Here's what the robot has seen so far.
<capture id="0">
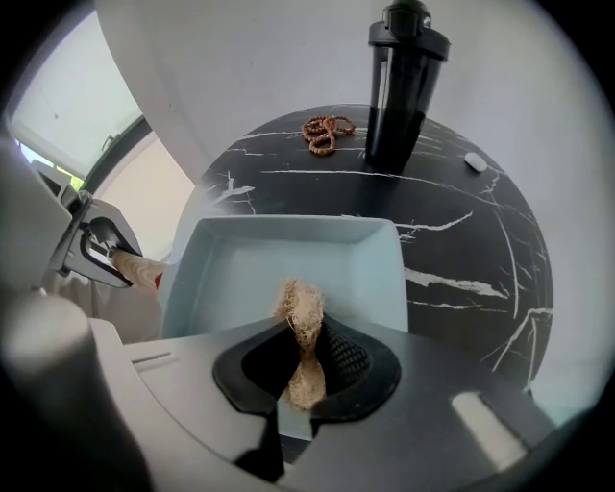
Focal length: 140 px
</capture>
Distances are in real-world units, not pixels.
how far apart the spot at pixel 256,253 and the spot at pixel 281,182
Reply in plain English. Approximately 12 centimeters.
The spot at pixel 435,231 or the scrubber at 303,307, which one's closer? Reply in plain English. Closer: the scrubber at 303,307
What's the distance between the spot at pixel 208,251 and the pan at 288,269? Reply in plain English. Straight line: 10 centimeters.
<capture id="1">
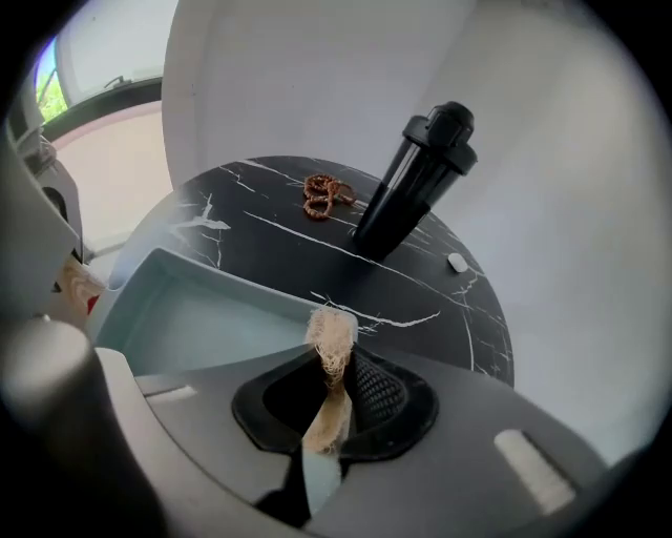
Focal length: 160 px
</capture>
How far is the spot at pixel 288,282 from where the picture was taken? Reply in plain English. I'd say 17 centimeters.
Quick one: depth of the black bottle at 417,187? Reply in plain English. About 16 centimeters from the camera.
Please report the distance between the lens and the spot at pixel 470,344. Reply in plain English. Roughly 21 centimeters from the viewpoint.
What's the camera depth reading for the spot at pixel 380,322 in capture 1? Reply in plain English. It's about 18 centimeters away.
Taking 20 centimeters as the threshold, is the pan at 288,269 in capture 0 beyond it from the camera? No.
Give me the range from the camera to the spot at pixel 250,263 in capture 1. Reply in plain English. About 17 centimeters from the camera.
